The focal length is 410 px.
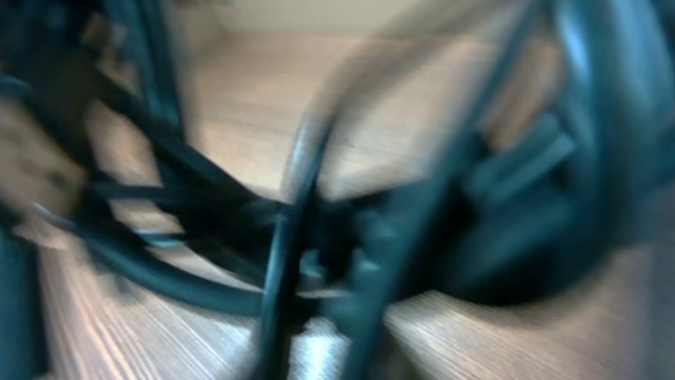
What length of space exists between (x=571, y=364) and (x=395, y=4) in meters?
0.504

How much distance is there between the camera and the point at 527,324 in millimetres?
251

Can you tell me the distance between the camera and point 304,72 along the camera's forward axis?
0.614m

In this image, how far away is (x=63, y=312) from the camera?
399 millimetres

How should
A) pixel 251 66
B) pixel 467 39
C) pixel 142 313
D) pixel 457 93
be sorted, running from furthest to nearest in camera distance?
pixel 251 66 → pixel 467 39 → pixel 457 93 → pixel 142 313

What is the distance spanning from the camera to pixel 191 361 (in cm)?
31.0

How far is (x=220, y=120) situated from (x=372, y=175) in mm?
291

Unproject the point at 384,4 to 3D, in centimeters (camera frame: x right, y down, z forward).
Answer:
(6.8, -27.0, 58.9)

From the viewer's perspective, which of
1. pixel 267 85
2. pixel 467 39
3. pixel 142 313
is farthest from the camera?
pixel 267 85

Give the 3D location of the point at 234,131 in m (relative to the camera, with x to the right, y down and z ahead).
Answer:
(-0.139, -0.080, 0.552)

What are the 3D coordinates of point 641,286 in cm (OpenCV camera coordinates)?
(18.1, 5.8, 24.4)

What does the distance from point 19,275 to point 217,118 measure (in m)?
0.306

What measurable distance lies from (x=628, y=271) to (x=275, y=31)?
0.715 m

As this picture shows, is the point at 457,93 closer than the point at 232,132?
Yes

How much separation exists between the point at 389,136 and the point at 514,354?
249 mm

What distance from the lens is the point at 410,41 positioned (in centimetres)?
57.7

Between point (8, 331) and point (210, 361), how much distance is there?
0.252 meters

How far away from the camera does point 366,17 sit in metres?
0.627

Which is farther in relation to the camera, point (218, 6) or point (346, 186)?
point (218, 6)

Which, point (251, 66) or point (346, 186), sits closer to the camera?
point (346, 186)

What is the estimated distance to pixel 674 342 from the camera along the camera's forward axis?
0.220 meters

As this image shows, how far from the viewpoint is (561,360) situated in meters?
0.231

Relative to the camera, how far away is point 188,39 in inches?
33.78
